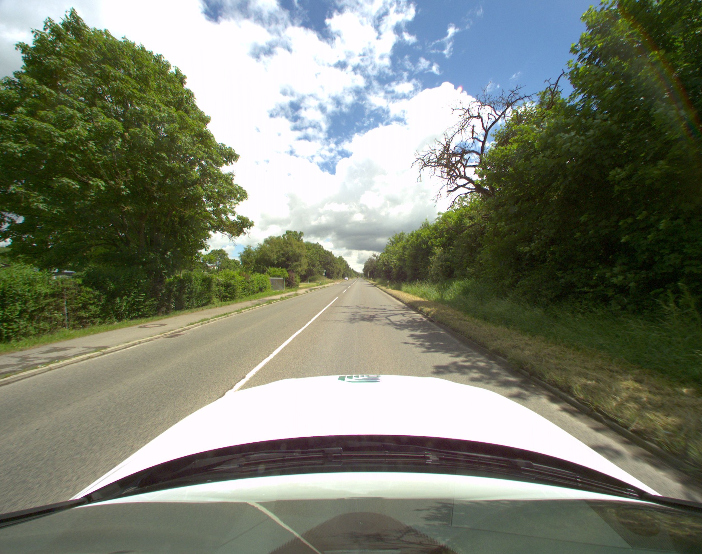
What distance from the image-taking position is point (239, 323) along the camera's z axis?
9.72m

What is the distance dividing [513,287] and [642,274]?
4417 millimetres

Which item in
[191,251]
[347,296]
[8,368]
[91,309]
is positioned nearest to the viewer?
[8,368]

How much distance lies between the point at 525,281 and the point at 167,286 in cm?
1640

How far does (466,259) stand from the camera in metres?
19.2

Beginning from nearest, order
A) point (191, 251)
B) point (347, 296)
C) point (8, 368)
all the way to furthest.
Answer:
1. point (8, 368)
2. point (191, 251)
3. point (347, 296)

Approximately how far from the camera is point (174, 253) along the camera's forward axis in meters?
14.1

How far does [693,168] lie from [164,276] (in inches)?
706

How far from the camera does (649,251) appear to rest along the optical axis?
20.3 feet

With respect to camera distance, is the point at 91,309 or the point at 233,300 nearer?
the point at 91,309

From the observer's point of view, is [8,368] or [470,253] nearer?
[8,368]

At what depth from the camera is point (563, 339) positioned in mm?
5783

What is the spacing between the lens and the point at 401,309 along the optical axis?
40.4 ft

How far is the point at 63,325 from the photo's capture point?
886cm

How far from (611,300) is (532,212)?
3.16 meters

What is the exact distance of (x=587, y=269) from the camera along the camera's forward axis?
8.04m

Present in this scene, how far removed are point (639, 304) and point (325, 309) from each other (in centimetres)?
1074

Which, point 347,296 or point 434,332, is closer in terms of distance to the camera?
point 434,332

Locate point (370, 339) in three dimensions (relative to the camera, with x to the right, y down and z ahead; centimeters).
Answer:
(36, 155, 646)

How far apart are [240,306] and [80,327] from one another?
7.16m

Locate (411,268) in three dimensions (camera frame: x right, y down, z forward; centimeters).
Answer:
(698, -88, 3289)

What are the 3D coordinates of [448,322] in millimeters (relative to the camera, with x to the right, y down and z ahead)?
(2736, 1365, 7789)

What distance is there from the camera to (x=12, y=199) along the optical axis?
910cm
